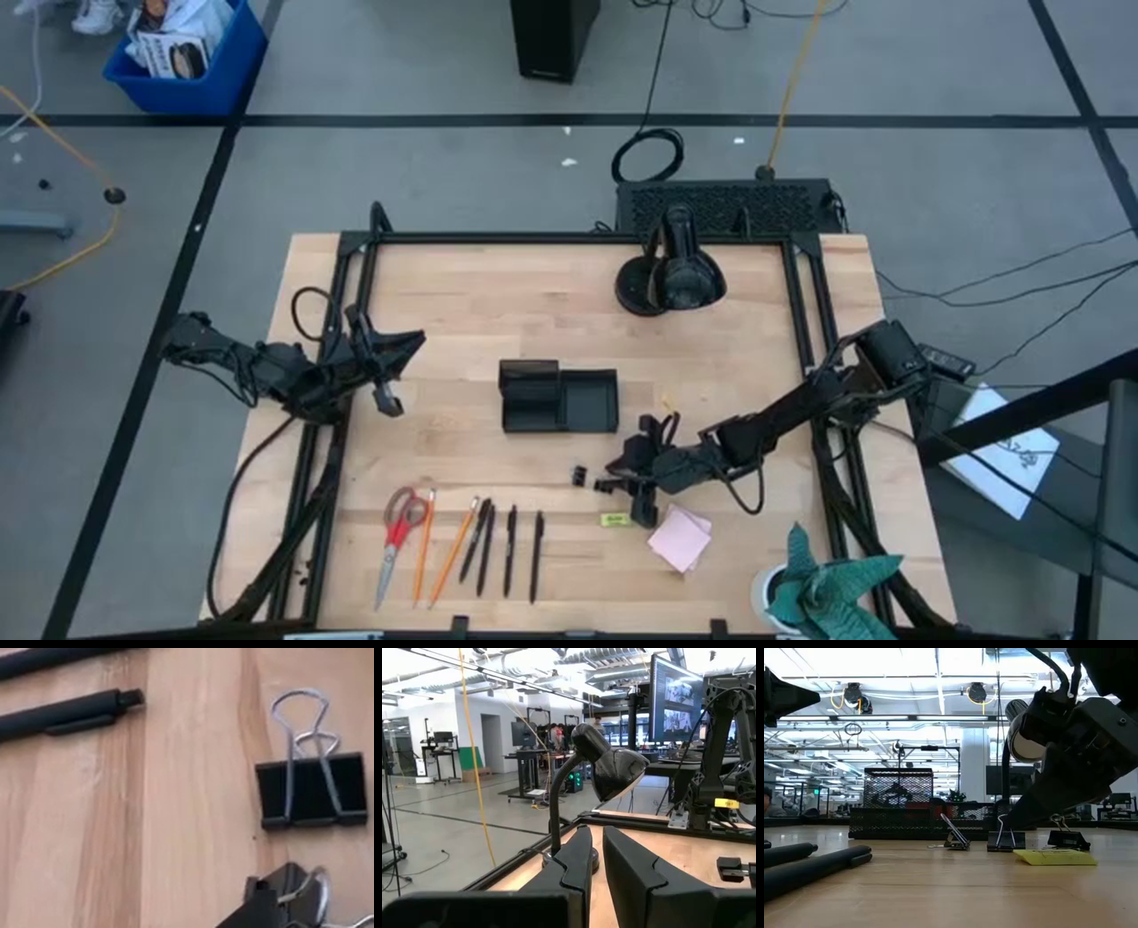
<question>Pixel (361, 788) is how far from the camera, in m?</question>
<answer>0.133 metres.</answer>
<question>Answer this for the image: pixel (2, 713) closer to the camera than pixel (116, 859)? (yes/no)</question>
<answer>No.</answer>
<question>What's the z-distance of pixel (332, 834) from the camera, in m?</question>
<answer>0.138 metres.</answer>
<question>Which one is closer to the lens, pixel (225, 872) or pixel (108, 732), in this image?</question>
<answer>Pixel (225, 872).</answer>
